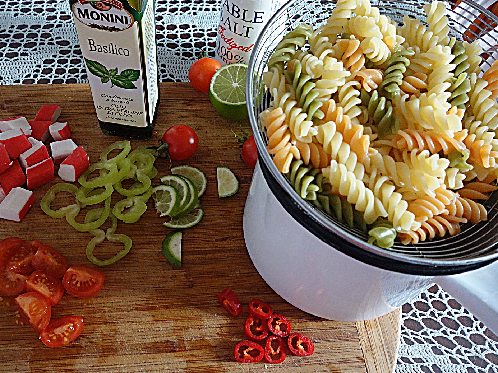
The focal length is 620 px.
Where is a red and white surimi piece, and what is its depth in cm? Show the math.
Position in the image: (16, 204)
Opposite edges: (0, 217), (32, 191)
Apparent span = √((32 − 0)² + (217 − 191)²) = 41 px
True span ≈ 2.9 cm
Distance from the camera = focal length × true span / apparent span = 620 × 2.9 / 41 = 43.9 cm
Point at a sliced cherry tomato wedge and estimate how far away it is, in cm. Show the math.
Position in the image: (61, 331)
Opposite edges: (42, 341), (82, 321)
Apparent span = √((82 − 42)² + (341 − 321)²) = 45 px
True span ≈ 2.8 cm
Distance from the camera = focal length × true span / apparent span = 620 × 2.8 / 45 = 38.6 cm
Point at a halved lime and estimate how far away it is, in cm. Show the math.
Position in the image: (230, 91)
Opposite edges: (229, 64), (230, 120)
Apparent span = √((230 − 229)² + (120 − 64)²) = 56 px
True span ≈ 4.3 cm
Distance from the camera = focal length × true span / apparent span = 620 × 4.3 / 56 = 47.6 cm
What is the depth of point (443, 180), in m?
0.331
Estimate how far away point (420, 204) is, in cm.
32.9
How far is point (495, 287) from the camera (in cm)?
35.0
